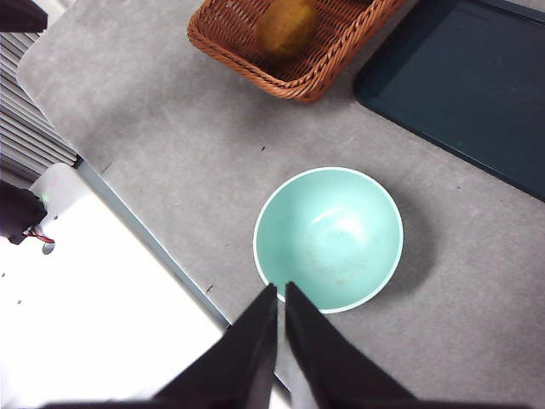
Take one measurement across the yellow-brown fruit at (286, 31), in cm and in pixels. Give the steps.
Real span ≈ 6.2 cm
Edge pixels: (256, 31), (314, 31)
Span in pixels = 314 - 256 = 58 px
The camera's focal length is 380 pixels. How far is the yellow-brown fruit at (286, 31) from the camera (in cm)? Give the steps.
Distance from the camera = focal length × real span / span in pixels = 380 × 6.2 / 58 = 40.6 cm
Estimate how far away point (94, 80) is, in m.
0.555
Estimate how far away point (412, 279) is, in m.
0.322
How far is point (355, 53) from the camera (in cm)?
40.5
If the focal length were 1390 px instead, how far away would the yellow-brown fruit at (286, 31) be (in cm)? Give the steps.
Distance from the camera = focal length × real span / span in pixels = 1390 × 6.2 / 58 = 148.6 cm
